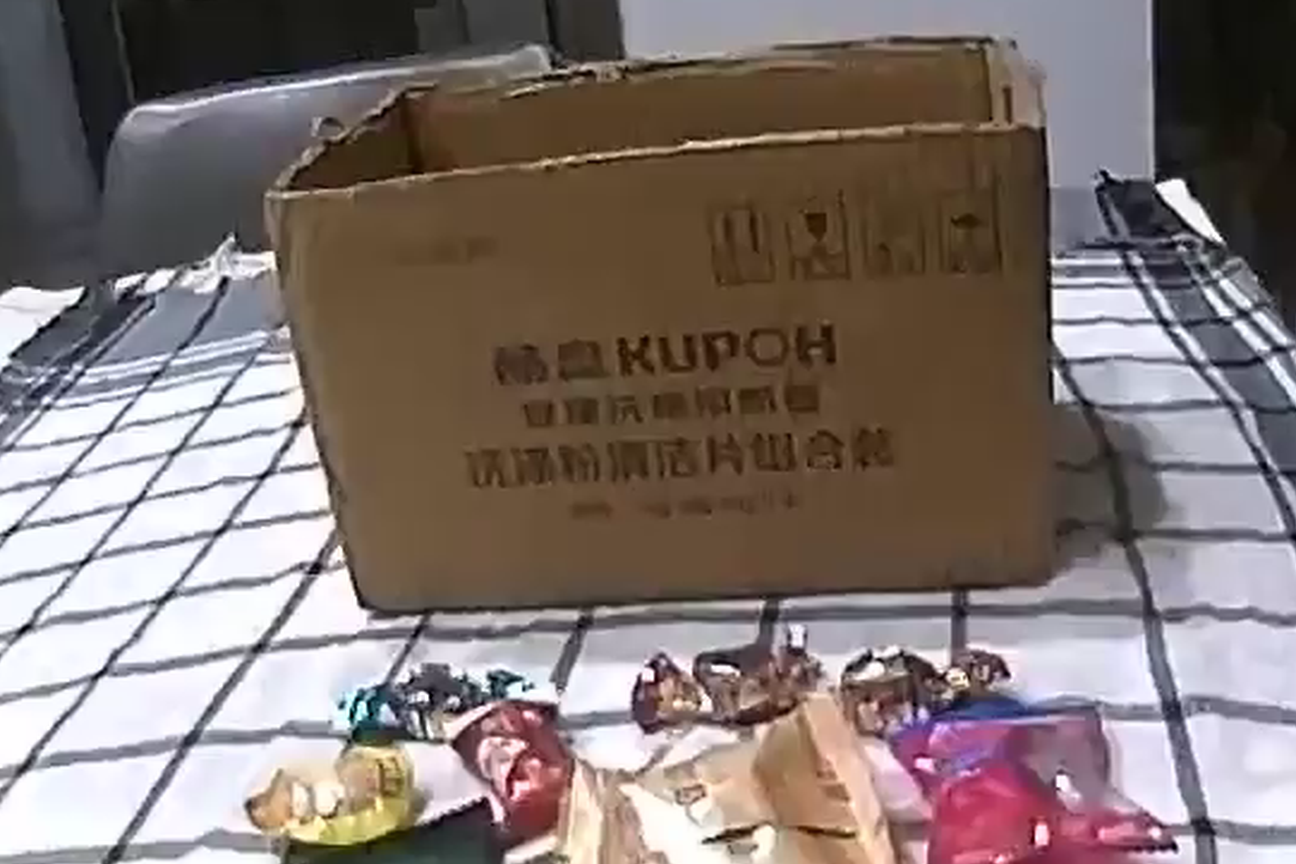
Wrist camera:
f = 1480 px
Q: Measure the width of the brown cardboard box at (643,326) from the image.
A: 23.0 cm
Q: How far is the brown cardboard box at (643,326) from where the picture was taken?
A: 42.8 cm
